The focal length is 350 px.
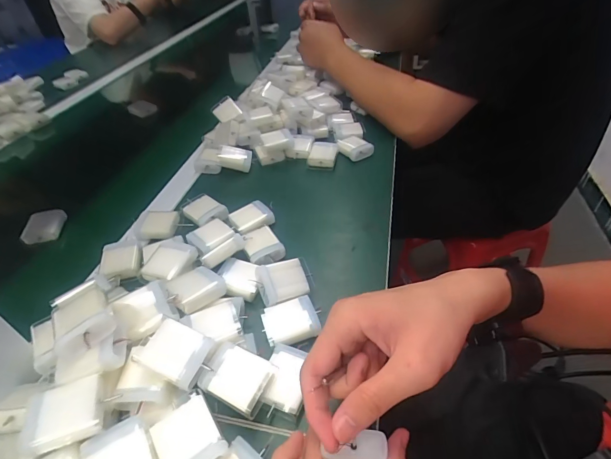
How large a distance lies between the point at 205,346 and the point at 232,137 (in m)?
0.382

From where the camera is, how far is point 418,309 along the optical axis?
0.230 m

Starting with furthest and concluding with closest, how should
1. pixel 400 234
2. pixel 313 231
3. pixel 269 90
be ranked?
pixel 400 234, pixel 269 90, pixel 313 231

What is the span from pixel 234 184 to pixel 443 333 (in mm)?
396

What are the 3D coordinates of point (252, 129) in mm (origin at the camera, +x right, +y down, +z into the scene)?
(-87, -165, 581)

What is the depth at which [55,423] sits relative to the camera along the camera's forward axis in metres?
0.238

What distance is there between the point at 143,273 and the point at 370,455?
0.271 m

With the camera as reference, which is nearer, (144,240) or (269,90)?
(144,240)

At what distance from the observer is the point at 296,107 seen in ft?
1.953

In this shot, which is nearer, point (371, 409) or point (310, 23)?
point (371, 409)

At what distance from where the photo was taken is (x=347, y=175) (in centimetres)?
54.5

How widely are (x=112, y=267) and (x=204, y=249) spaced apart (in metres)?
0.104

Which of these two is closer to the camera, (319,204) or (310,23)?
(319,204)

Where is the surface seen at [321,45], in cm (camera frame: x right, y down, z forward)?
(3.1, -34.5, 66.3)

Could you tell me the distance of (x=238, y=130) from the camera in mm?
572

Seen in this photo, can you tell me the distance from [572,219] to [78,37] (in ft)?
7.065

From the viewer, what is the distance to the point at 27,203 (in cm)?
100.5

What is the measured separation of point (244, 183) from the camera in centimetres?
53.9

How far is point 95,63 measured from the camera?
56.42 inches

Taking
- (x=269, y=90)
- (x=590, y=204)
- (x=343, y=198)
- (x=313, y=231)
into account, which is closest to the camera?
(x=313, y=231)

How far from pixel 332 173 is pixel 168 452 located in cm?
41.2

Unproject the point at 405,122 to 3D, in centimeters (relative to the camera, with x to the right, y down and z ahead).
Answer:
(15.7, -16.8, 55.4)

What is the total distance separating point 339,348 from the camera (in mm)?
229
